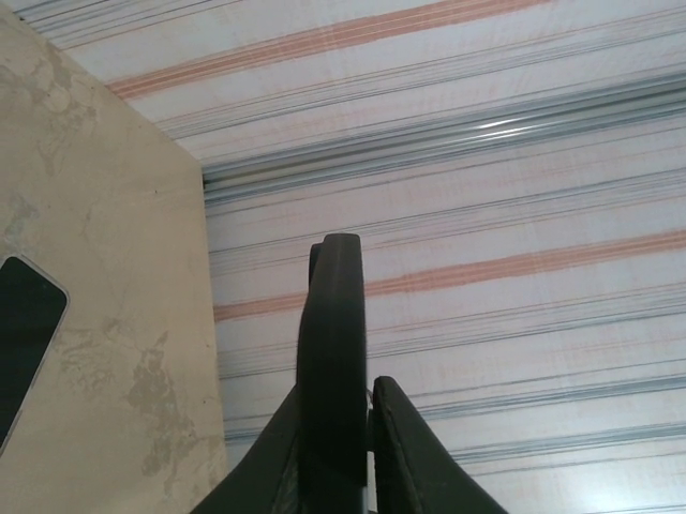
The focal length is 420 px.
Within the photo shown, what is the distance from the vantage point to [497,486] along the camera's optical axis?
679 millimetres

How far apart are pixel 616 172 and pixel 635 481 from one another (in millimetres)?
511

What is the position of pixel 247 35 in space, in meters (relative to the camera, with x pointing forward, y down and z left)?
(0.478, -0.252, 0.106)

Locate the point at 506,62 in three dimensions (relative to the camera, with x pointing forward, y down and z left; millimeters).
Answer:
(597, -276, -242)

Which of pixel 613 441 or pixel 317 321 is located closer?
pixel 317 321

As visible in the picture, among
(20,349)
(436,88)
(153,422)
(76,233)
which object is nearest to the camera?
(20,349)

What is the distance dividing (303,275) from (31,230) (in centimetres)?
46.1

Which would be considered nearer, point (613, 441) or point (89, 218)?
point (89, 218)

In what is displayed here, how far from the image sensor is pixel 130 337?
0.49m

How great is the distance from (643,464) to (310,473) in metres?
0.82

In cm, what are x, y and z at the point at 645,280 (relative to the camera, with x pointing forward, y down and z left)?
(70.0, 4.4, -52.0)

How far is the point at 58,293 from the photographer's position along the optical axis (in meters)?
0.38

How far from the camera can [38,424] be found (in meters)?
0.35

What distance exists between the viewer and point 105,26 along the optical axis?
43.2cm

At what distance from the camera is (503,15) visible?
0.50 m

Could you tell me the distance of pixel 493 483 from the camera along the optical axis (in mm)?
681

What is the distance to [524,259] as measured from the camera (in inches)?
28.82

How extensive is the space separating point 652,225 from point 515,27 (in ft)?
1.44

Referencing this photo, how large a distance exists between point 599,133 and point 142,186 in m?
0.77

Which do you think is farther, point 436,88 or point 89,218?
point 436,88

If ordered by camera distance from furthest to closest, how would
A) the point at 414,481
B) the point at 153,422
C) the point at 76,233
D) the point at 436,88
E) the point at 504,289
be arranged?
the point at 504,289, the point at 436,88, the point at 153,422, the point at 76,233, the point at 414,481

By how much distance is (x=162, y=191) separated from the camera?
616 mm

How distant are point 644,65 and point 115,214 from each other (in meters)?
0.81
